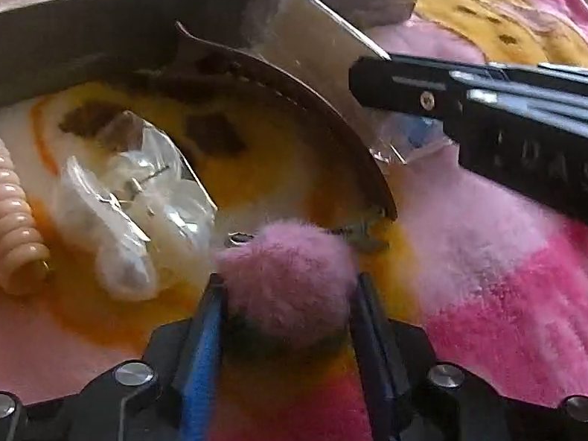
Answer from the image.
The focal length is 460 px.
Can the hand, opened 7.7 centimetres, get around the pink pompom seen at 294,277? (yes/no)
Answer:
Yes.
